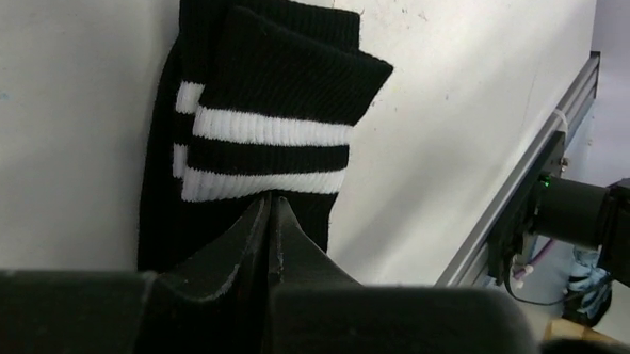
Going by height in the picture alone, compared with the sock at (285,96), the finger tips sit lower.
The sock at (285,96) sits 4 cm from the gripper's fingertips.
